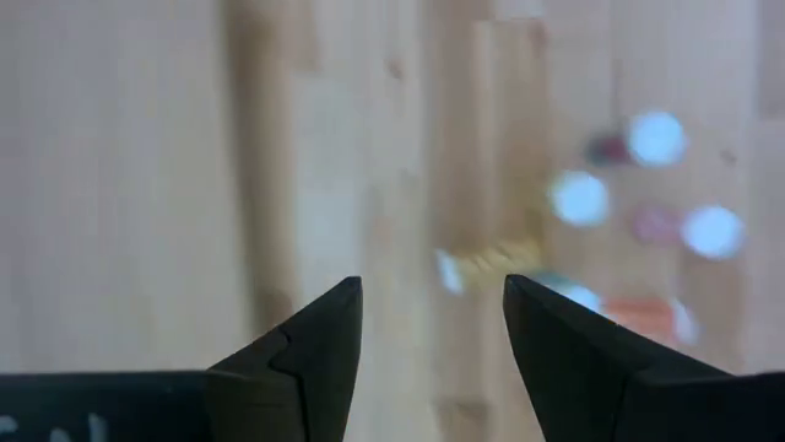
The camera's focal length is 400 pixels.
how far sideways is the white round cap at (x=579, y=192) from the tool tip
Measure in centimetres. Around 8.6 cm right.
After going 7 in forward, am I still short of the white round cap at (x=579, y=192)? No.
